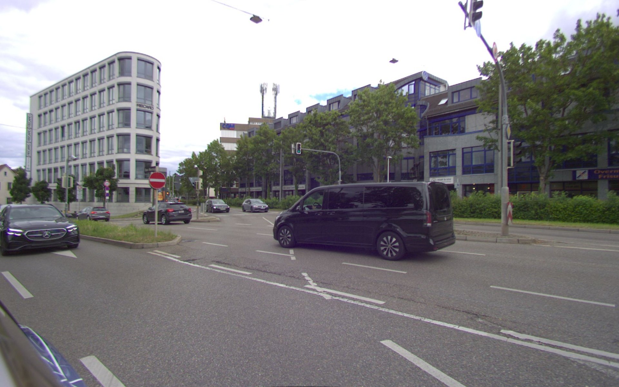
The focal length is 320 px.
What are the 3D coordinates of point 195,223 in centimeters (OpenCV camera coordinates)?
(-723, 199, 2131)

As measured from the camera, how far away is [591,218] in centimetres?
1693

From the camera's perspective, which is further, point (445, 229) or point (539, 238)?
point (539, 238)

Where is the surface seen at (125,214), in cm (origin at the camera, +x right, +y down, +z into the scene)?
(-2412, 290, 4331)

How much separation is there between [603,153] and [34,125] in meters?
83.9

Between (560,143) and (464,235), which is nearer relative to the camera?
(464,235)

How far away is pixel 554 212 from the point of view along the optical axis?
59.9ft

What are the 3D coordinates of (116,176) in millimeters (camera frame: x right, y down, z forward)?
(-25773, -2067, 44129)

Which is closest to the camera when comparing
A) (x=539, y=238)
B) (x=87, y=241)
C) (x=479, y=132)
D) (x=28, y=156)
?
(x=539, y=238)

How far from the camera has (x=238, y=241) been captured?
38.6 ft

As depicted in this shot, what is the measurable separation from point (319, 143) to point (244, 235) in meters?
28.9

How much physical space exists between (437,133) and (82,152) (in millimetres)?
52871

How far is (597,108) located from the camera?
20.5 meters

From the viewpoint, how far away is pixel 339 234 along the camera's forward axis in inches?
328

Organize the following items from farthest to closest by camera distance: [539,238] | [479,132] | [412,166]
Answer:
1. [412,166]
2. [479,132]
3. [539,238]

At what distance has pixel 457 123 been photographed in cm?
3432

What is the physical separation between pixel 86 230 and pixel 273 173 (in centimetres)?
3947

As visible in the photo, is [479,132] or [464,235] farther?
[479,132]

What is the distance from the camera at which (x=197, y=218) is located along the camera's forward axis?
20760 mm

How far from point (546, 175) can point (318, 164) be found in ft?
85.4

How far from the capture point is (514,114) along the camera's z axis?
2425 cm

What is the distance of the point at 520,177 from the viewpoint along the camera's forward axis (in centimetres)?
2959

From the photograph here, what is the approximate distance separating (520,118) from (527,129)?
6.19 feet
